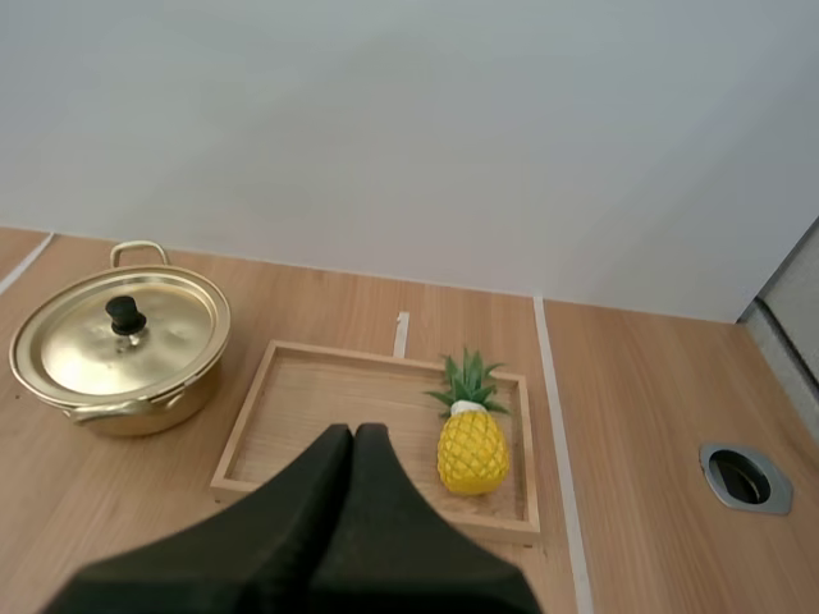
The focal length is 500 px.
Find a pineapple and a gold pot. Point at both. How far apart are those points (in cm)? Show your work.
Pineapple: pixel (474, 453), depth ≈ 38.2 cm
Gold pot: pixel (123, 348), depth ≈ 40.8 cm
Offset in the image plane ≈ 29.8 cm
Depth offset = 40.8 − 38.2 = 2.6 cm
Total distance = √(offset in the image plane² + depth offset²) = √(29.8² + 2.6²) = 29.9 cm
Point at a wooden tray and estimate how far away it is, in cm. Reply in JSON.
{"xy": [309, 389], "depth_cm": 47.8}
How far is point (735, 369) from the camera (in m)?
0.569
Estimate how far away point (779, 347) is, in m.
0.569
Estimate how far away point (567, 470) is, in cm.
45.2
